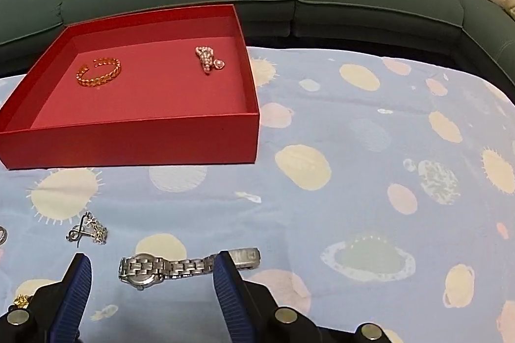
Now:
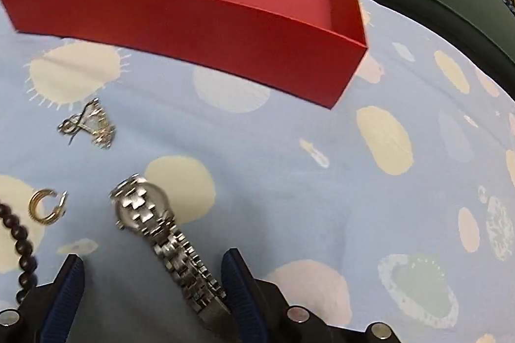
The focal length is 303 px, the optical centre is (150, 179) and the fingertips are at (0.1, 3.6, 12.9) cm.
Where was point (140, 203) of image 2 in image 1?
[138, 271]
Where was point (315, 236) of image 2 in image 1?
[264, 253]
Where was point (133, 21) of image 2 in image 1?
[96, 148]
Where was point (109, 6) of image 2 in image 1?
[76, 142]
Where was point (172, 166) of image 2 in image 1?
[152, 241]
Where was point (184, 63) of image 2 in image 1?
[140, 167]
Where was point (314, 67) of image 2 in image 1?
[232, 140]
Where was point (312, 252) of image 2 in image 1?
[264, 265]
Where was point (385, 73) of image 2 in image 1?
[295, 113]
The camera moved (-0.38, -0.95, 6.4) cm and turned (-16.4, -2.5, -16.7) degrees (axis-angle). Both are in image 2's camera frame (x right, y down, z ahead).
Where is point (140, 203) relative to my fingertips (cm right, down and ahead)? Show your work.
Same point in image 1: (138, 271)
Lens distortion: too large to triangulate
Estimated depth ≈ 13.3 cm
Right of the camera = (x − centre x) × depth ÷ focal length = (140 − 150) × 13.3 ÷ 303 = -0.4 cm
Down from the camera = (y − centre y) × depth ÷ focal length = (203 − 179) × 13.3 ÷ 303 = 1.1 cm
Offset = (right, down, depth) − fingertips = (-0.4, 1.1, 13.3) − (0.1, 3.6, 12.9) = (-0.5, -2.5, 0.4) cm
Would the fingertips close on that exact spot? no
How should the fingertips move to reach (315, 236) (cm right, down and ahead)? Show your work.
Same point in image 1: (264, 253)
Lens distortion: too large to triangulate
Estimated depth ≈ 11.9 cm
Right of the camera ≈ 7.4 cm
Down from the camera ≈ 2.6 cm
Offset = (right, down, depth) − fingertips = (7.4, 2.6, 11.9) − (0.1, 3.6, 12.9) = (7.3, -1.0, -1.0) cm
Would the fingertips close on that exact spot? no
